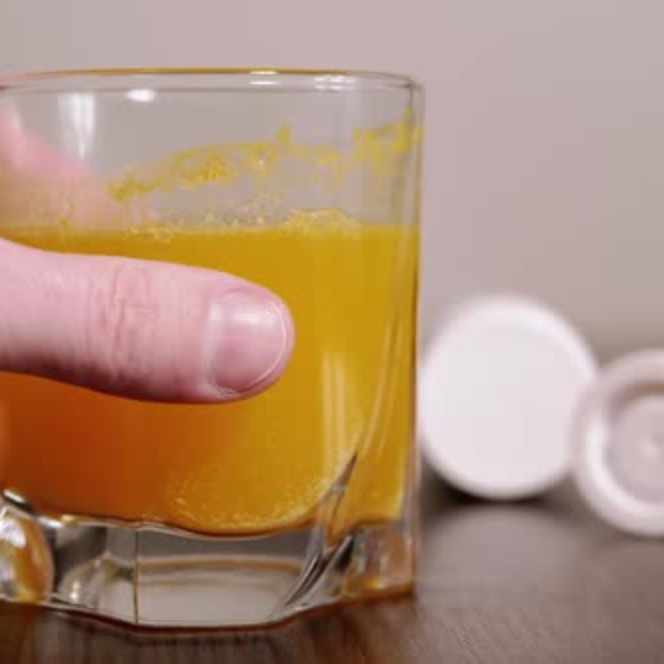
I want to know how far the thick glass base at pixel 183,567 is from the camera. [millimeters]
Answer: 328 mm
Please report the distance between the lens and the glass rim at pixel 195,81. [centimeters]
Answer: 32.2 cm
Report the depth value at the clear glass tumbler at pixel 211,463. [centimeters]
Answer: 32.2 cm
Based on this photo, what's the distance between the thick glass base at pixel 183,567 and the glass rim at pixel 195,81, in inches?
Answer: 3.0 in
